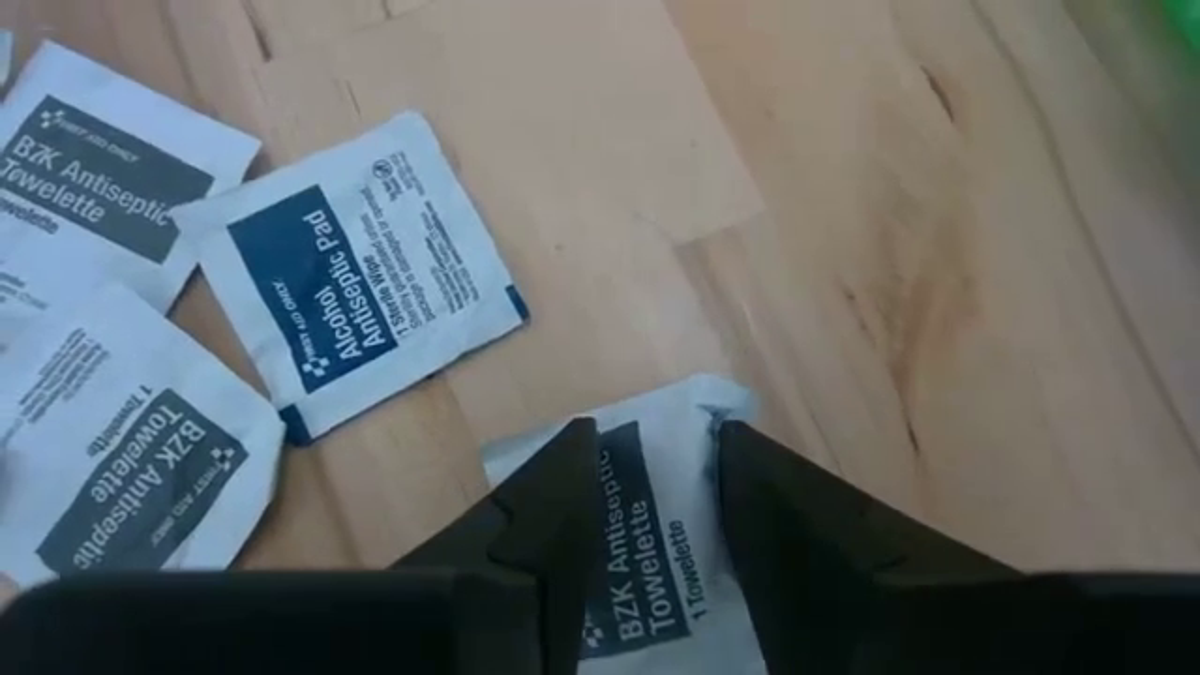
The white printed packet located at (351, 263) has a width of 5 centimeters.
